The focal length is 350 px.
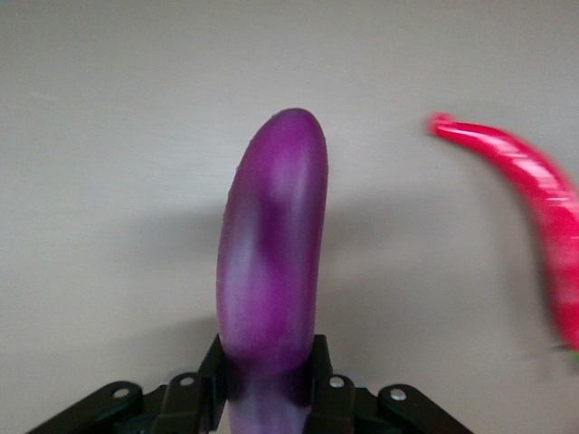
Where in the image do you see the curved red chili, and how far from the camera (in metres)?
(534,194), 0.185 metres

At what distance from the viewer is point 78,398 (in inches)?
7.94

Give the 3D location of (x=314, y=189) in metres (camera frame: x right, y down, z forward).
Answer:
(0.008, -0.011, 0.124)

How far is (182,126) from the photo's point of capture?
0.19 meters

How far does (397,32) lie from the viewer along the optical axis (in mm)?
192

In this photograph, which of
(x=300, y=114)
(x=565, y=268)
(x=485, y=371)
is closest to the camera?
(x=300, y=114)

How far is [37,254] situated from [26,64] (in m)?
0.10

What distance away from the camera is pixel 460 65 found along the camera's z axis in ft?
0.64

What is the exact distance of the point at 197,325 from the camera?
0.20m

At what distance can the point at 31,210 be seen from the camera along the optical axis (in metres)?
0.19

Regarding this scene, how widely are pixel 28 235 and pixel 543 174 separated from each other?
28.2cm

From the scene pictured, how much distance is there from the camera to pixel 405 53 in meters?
0.19

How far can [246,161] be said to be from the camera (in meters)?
0.13

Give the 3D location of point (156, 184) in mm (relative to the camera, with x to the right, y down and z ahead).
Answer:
(-76, -20, 194)

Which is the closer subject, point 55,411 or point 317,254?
point 317,254

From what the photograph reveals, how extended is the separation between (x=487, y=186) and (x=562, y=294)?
2.78 inches

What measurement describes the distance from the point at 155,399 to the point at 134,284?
97 mm

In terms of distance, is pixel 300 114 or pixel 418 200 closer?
pixel 300 114
